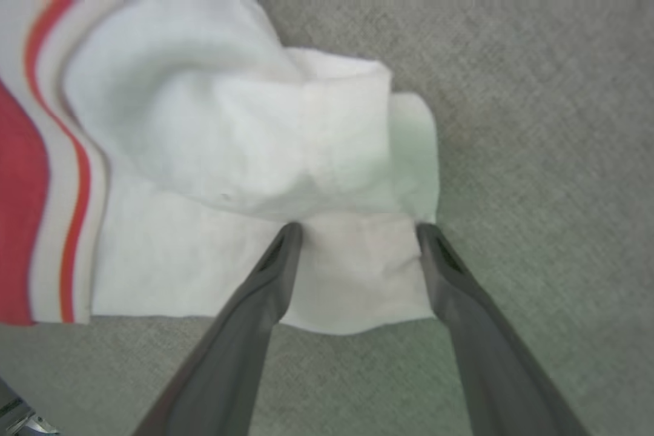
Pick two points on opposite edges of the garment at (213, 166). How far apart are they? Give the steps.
Actual size ≈ 12.8 cm
Edges: (49, 166), (436, 166)
Size in pixels = 436 − 49 = 387 px
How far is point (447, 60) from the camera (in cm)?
8.8
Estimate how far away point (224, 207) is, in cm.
9.2
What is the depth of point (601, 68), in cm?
8.7
